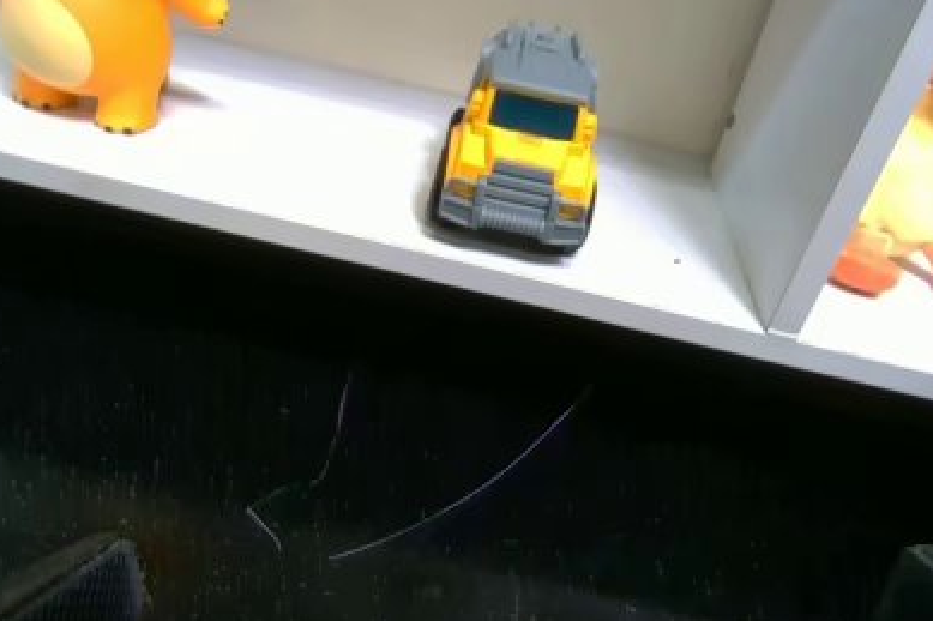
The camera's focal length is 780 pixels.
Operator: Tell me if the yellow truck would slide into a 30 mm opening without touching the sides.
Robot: Nope
